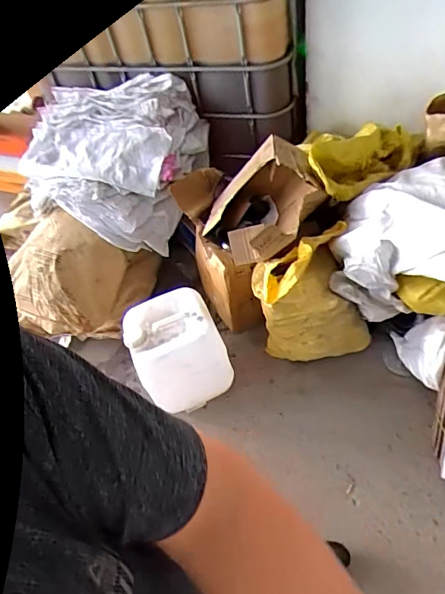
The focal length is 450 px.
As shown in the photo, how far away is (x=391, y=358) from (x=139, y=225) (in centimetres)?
98.8

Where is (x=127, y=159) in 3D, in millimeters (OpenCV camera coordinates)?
(-338, -490, 1600)

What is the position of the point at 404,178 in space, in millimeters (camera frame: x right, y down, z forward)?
(515, -335, 1278)

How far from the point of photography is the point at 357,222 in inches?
50.48

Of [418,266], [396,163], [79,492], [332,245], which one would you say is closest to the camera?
[79,492]

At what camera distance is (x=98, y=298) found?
164.5 cm

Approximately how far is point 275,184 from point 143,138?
524 millimetres

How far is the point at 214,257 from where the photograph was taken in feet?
4.718

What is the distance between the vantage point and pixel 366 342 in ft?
5.132

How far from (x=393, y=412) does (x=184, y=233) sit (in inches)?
39.73

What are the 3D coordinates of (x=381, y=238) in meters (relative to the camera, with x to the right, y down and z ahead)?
(0.421, -0.156, 1.196)

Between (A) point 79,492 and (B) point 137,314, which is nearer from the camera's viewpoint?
(A) point 79,492

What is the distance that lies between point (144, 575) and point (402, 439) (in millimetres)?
1236

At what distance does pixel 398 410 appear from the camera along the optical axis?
4.688ft

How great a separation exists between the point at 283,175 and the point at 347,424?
817 mm

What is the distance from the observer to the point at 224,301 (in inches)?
63.09

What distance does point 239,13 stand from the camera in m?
1.335

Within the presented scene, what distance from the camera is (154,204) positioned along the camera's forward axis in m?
1.606

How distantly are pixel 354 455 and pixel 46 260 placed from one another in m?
1.216

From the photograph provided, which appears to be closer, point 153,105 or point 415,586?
point 415,586

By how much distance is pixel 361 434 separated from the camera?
4.677 ft

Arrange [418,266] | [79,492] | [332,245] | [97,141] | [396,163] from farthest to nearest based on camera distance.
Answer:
[97,141], [396,163], [332,245], [418,266], [79,492]

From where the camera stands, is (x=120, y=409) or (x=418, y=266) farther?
(x=418, y=266)
